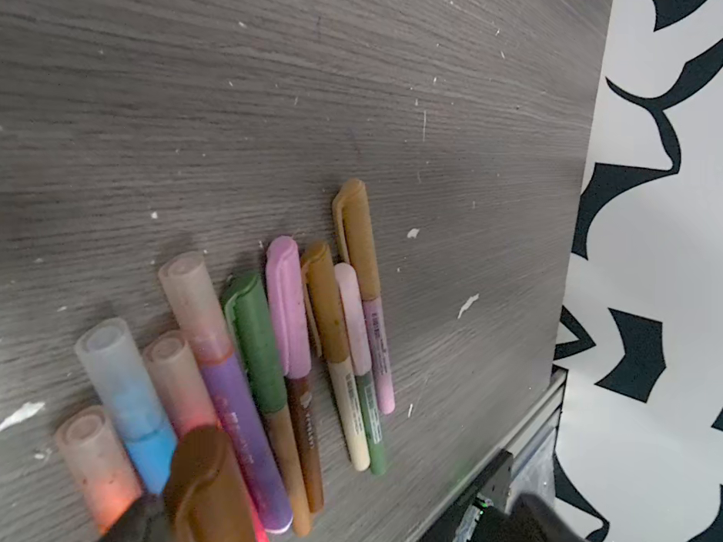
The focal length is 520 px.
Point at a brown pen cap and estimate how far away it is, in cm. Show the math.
Position in the image: (351, 203)
Edges: (347, 182), (364, 300)
Span in pixels = sqrt((364 - 347)^2 + (300 - 182)^2) = 119 px
Physical span ≈ 5.8 cm
Depth = focal length * physical span / span in pixels = 520 * 5.8 / 119 = 25.3 cm
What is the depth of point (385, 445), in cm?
32.1
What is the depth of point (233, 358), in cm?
18.8
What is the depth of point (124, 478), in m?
0.160
